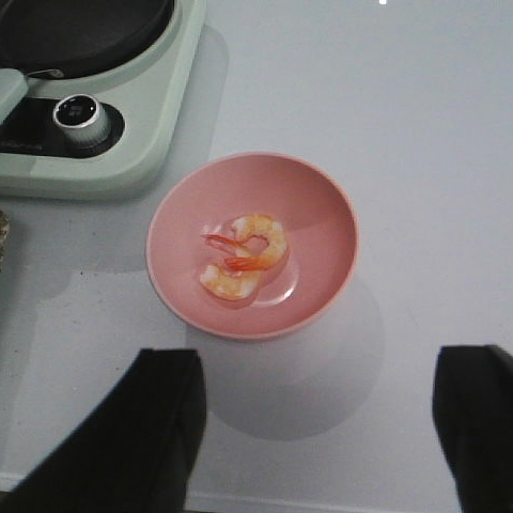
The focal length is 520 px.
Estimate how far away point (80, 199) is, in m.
0.39
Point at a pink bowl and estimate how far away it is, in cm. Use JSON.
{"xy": [236, 186], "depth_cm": 37.1}
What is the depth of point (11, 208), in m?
0.41
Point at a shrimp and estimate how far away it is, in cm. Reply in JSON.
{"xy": [260, 224], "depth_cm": 37.9}
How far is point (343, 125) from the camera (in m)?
0.45
